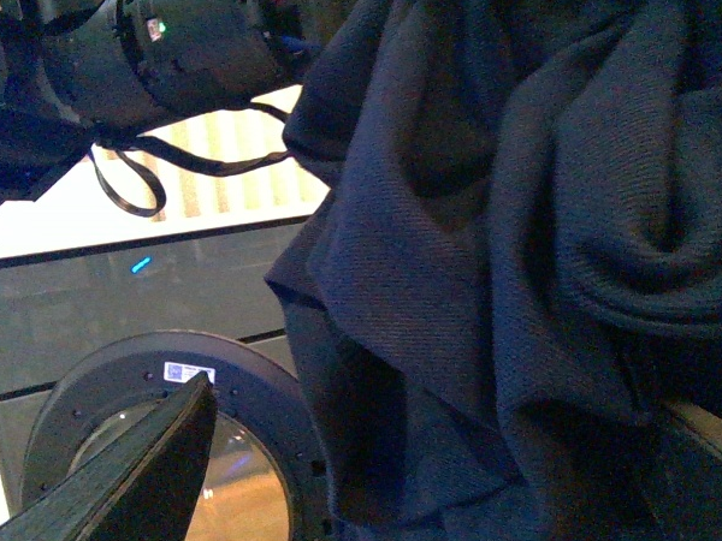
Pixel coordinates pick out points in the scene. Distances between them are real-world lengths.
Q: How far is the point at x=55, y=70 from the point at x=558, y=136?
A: 7.8 inches
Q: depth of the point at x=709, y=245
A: 2.7 inches
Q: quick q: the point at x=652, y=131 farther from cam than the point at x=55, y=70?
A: no
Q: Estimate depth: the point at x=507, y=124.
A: 3.7 inches
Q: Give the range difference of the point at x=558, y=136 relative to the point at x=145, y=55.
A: -3.6 inches
